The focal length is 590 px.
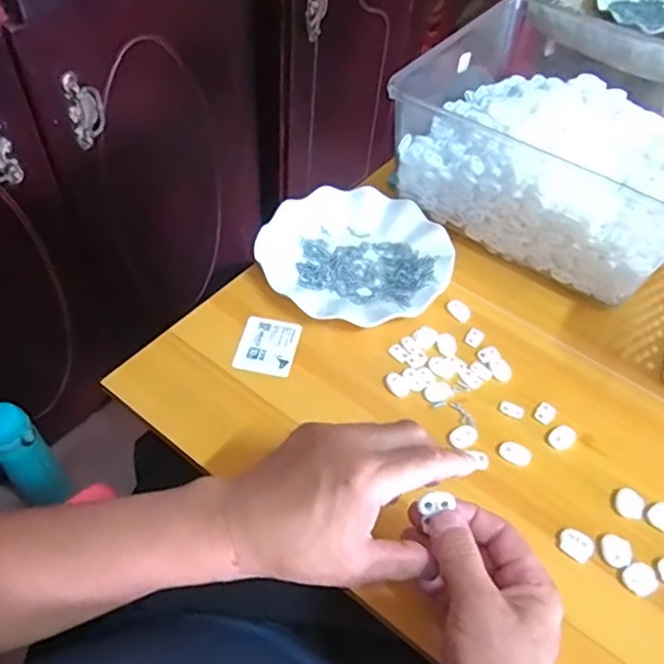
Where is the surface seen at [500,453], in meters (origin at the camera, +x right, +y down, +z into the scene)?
(0.134, 0.097, 0.471)

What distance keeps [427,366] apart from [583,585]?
20.3 centimetres

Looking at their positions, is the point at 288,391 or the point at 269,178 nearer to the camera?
the point at 288,391

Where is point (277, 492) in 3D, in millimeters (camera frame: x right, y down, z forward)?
(-31, 91, 333)

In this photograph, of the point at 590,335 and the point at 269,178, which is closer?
the point at 590,335

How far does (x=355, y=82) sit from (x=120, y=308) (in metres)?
0.537

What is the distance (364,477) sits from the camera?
0.322m

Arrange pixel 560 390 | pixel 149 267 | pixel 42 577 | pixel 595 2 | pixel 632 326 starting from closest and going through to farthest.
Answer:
pixel 42 577 → pixel 560 390 → pixel 632 326 → pixel 149 267 → pixel 595 2

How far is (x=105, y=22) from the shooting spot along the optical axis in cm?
64.1

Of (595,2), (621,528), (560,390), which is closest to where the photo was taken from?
(621,528)

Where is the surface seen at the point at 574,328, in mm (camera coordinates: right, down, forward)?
(232, -3, 565)

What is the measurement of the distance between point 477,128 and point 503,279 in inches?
5.96

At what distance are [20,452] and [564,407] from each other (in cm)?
67.3

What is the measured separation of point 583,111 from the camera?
1.966ft

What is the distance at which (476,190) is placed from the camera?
57.2 centimetres

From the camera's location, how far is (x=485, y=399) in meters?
0.501

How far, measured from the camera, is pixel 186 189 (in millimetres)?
868

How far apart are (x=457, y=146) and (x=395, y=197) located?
0.084 m

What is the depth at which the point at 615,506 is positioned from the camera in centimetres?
44.7

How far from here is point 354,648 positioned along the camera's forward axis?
0.435 m

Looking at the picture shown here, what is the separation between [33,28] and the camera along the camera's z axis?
58.9cm

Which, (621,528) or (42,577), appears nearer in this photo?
(42,577)

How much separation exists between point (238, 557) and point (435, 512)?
0.398 feet
